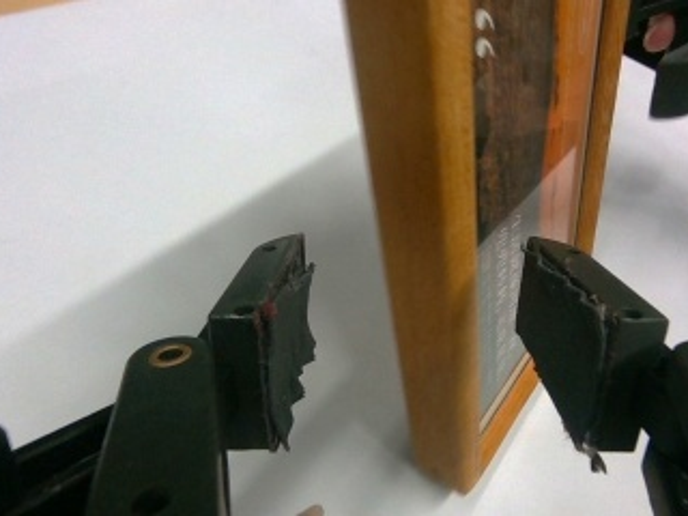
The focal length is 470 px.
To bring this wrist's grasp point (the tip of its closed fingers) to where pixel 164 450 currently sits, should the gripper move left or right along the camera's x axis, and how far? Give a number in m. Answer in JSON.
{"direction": "left", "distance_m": 0.036}

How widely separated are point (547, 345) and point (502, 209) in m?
0.05

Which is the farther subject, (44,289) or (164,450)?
(44,289)

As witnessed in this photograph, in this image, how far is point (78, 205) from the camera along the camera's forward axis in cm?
21.7

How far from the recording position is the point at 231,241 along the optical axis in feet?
0.72

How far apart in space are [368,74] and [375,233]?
15.0 cm

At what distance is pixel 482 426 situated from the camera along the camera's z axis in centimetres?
15.2

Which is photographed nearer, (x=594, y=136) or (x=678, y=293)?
(x=594, y=136)

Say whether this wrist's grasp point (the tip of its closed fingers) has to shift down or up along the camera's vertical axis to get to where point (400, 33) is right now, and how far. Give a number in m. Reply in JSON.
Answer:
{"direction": "up", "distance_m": 0.049}

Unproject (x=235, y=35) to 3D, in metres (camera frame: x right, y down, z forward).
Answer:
(-0.076, -0.157, 0.333)

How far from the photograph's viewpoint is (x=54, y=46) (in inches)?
11.36

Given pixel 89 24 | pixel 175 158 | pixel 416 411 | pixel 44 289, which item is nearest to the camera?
pixel 416 411

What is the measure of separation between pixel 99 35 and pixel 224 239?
18.5 cm

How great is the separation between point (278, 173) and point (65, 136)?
0.11 meters

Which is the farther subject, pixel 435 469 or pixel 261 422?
pixel 435 469

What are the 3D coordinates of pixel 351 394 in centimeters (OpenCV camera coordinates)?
(0.3, 5.4, 18.5)

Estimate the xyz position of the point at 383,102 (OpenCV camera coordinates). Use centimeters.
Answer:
(0.8, -3.1, 9.4)

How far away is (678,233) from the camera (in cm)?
29.0

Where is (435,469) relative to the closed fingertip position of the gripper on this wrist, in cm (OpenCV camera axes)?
(1.6, 6.7, 5.0)

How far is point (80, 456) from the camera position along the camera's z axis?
6.4 centimetres

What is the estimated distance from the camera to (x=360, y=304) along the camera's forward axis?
212mm

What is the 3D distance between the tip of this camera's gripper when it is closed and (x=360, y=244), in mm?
122

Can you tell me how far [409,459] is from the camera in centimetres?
17.3

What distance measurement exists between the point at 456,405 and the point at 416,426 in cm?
2.5

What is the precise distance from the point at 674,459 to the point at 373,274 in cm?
16.4

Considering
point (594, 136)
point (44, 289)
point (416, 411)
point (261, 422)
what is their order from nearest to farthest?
point (261, 422)
point (416, 411)
point (594, 136)
point (44, 289)

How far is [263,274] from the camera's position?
0.284 feet
